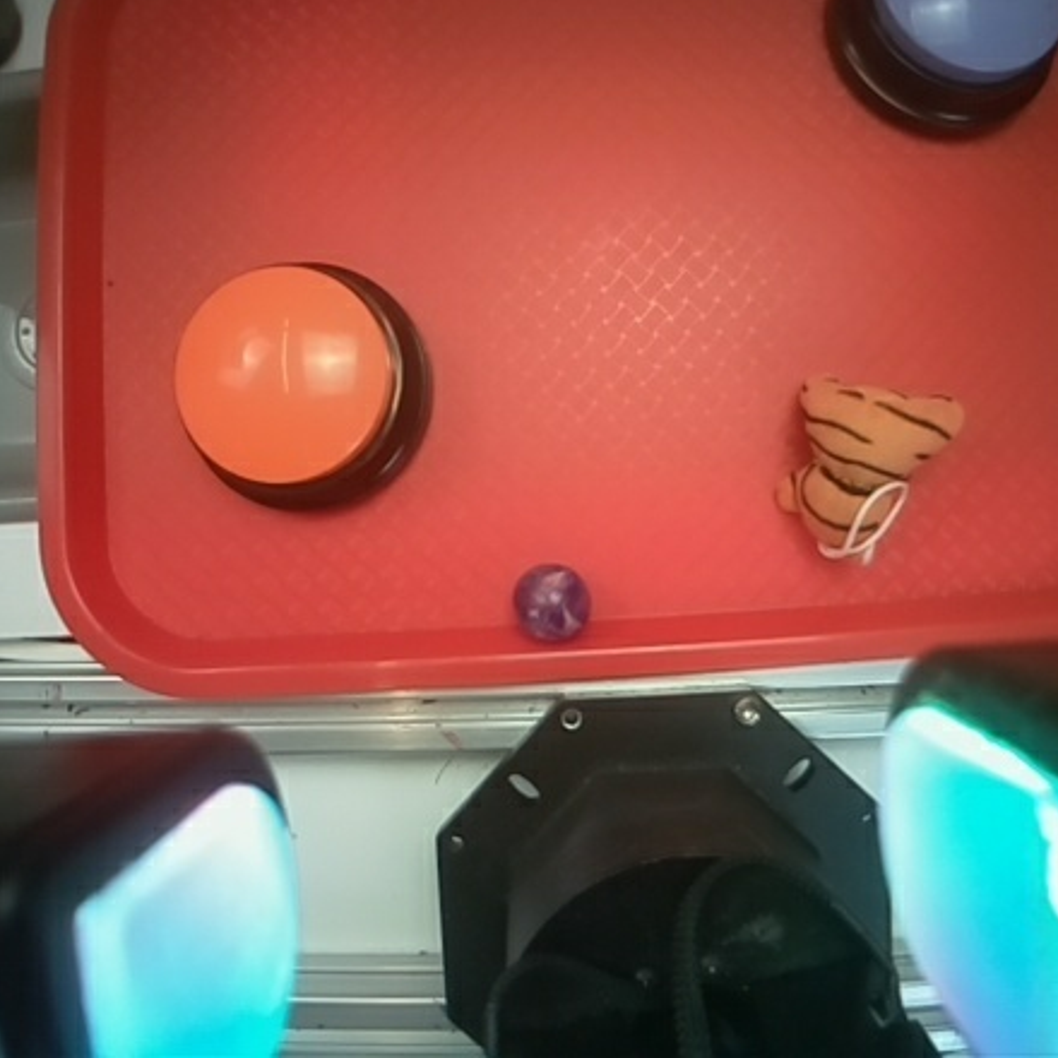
Operator: From the camera's view, which of left or right makes the statement 'the small glossy dark-purple ball @ column 551, row 602 lies to the ___ of the purple button @ column 965, row 6' true?
Robot: left
Operator: Should the camera swing right or left to carry the purple button @ column 965, row 6 away from the centre of the view?
Robot: left
Operator: If this photo were turned upside down, would the small glossy dark-purple ball @ column 551, row 602 show up to the right or left of the bigger orange button @ column 294, row 376?
Robot: left
Operator: After releasing the bigger orange button @ column 294, row 376, which way in the camera image should the wrist move to get to the striped plush tiger @ column 864, row 458, right or left?
Robot: right
